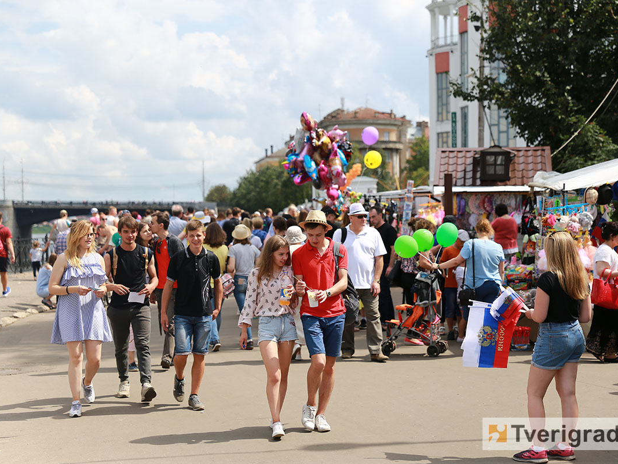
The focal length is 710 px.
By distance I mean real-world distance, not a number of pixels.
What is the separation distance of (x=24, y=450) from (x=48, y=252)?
16.9m

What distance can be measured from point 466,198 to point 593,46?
614 centimetres

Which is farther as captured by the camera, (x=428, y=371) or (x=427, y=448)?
(x=428, y=371)

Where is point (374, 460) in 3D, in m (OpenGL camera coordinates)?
(0.49, -1.69, -5.27)

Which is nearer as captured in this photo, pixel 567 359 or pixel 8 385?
pixel 567 359

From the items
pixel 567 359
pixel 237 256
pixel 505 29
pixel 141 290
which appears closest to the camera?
pixel 567 359

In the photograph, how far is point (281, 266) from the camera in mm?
6216

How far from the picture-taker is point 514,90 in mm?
20473

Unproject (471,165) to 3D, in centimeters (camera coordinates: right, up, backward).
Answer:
(441, 182, -1930)

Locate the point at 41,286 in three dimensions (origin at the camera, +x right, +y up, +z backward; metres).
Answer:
(-4.78, -0.97, -12.81)

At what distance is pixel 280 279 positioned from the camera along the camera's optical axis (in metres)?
6.19

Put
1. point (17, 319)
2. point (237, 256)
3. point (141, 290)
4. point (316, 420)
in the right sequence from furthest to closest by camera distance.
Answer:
point (17, 319) > point (237, 256) > point (141, 290) > point (316, 420)

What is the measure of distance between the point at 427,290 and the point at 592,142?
10.5 m

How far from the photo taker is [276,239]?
6178mm

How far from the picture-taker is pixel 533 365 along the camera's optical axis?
5.32 m

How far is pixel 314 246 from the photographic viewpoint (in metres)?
6.20

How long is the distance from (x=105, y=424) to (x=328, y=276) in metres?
2.44

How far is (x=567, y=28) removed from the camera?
1954cm

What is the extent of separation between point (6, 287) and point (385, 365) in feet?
38.6

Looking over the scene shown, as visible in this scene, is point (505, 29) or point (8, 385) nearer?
point (8, 385)

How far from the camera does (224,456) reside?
17.9ft

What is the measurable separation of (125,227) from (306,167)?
25.5 feet

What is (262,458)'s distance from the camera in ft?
17.6
